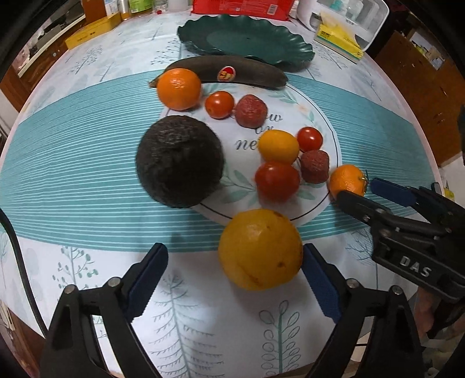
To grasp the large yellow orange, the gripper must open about 5.1 cm.
